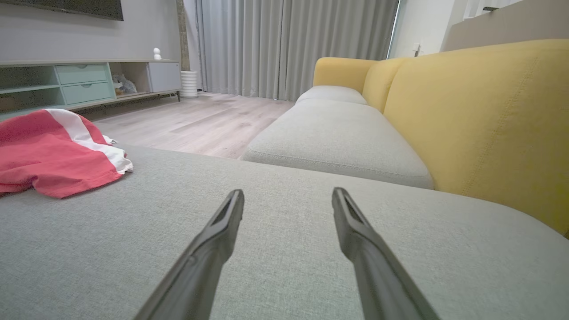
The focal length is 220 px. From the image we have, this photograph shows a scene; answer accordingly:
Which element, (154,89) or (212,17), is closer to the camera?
(154,89)

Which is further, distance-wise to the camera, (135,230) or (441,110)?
(441,110)

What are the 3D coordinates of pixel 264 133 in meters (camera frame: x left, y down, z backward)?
(0.071, -0.152, -0.754)

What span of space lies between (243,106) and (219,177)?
2.742 metres

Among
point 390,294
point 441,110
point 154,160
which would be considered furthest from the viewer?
point 441,110

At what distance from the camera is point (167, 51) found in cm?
296.7

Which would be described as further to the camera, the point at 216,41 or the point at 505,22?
the point at 216,41

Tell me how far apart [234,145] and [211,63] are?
9.077 ft

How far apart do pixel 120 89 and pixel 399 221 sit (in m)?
2.851

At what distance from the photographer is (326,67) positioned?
8.552ft

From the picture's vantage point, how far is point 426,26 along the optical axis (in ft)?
5.729

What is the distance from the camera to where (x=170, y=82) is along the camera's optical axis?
266.1cm

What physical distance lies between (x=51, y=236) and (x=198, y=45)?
417.0cm

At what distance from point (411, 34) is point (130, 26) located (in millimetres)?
3011

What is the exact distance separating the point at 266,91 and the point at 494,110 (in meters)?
3.530

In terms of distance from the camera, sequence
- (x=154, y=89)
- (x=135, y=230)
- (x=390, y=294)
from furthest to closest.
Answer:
(x=154, y=89) → (x=135, y=230) → (x=390, y=294)

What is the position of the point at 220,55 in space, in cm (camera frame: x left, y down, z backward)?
(105.7, -200.7, -355.8)

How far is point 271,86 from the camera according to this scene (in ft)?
11.853

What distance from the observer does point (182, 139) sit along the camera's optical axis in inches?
64.40

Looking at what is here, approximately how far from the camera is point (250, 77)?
3.610m

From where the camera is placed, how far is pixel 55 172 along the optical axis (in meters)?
0.301

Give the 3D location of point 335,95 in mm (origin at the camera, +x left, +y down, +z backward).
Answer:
(-422, -689, -1825)

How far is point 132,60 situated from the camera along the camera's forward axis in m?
2.140
